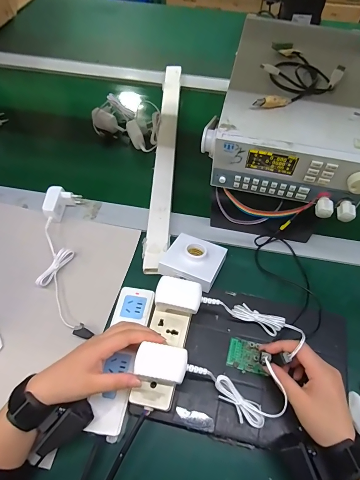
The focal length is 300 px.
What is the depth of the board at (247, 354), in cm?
41.9
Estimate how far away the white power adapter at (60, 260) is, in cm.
50.5
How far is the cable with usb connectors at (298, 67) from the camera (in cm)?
43.9
